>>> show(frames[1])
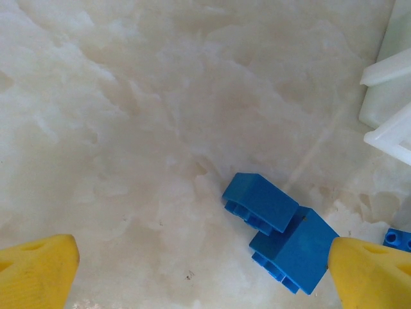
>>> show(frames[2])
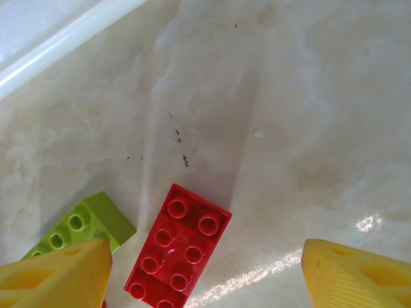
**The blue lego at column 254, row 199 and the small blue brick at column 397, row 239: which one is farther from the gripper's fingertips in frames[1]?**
the small blue brick

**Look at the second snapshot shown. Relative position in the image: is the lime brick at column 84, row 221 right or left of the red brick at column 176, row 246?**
left

